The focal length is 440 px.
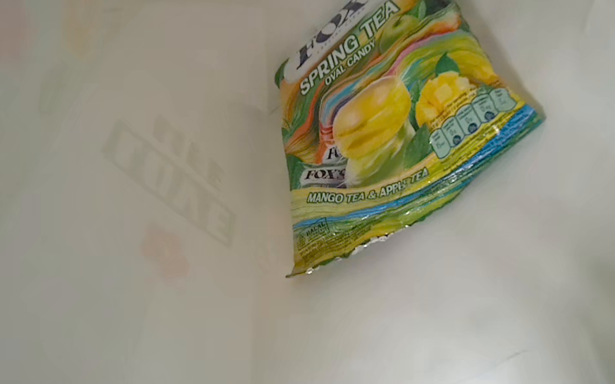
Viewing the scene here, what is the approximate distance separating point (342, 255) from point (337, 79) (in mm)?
99

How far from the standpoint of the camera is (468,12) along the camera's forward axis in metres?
0.244

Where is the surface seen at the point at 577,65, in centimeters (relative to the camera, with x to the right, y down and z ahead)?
(13.0, -5.6, 19.8)

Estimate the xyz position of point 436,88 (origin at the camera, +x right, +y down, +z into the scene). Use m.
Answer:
(0.065, -0.048, 0.213)

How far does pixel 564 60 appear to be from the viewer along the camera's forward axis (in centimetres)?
20.3

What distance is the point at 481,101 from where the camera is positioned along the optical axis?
197mm

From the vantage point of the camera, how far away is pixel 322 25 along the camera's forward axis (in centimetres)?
29.8

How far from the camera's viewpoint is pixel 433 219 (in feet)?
0.760

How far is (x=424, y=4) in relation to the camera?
0.772ft

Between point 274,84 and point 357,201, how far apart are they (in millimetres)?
120

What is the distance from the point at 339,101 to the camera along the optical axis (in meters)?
0.256

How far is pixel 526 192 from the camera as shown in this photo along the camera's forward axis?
0.202m

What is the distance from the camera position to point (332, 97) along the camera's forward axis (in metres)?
0.261

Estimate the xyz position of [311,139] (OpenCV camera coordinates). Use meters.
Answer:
(0.003, -0.029, 0.267)
